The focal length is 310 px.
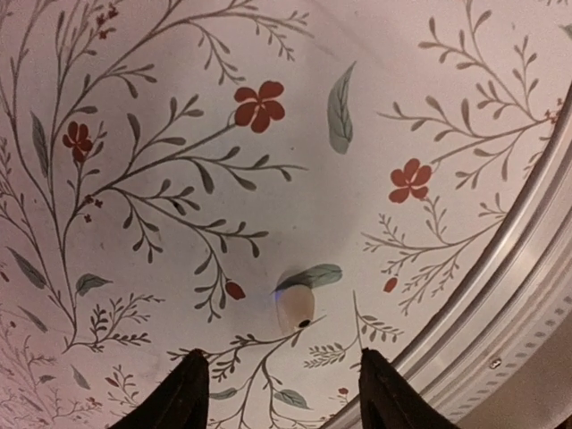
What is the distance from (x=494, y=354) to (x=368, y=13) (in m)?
0.215

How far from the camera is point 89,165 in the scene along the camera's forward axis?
4.12 inches

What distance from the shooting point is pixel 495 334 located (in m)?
0.152

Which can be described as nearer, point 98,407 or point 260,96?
point 260,96

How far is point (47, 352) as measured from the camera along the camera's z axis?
15.7 cm

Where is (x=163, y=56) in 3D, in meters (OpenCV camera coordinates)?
(-0.041, -0.053, 0.090)

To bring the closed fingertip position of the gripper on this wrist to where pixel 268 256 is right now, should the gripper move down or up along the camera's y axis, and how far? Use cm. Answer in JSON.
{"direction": "up", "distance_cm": 3.3}

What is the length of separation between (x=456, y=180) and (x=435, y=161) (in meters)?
0.014

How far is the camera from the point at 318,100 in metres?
0.098

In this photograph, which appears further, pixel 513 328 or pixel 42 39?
pixel 513 328

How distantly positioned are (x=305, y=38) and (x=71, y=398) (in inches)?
11.97

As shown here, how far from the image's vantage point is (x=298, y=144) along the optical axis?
4.10 inches

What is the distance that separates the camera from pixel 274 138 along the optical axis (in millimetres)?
103

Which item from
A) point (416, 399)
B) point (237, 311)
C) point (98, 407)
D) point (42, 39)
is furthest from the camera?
point (98, 407)

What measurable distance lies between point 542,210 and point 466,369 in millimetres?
120

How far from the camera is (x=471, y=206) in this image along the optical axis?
0.377 ft

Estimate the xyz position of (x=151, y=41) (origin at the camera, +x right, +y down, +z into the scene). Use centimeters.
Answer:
(-4.5, -5.8, 8.7)

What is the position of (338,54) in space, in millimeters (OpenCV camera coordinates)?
(18, -52, 91)

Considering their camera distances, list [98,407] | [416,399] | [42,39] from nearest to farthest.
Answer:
[416,399]
[42,39]
[98,407]

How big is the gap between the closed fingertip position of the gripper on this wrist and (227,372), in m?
0.081

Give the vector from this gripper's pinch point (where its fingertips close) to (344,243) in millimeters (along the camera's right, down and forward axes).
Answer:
(24, -39, 27)

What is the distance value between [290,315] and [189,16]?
12.1cm

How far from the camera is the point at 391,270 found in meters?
0.127

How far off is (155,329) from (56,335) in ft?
0.272

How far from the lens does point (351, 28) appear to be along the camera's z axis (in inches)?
3.44

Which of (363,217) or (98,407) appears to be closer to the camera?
(363,217)

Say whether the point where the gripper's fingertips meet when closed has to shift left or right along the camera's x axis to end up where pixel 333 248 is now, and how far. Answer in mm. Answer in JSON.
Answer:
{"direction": "right", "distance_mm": 20}
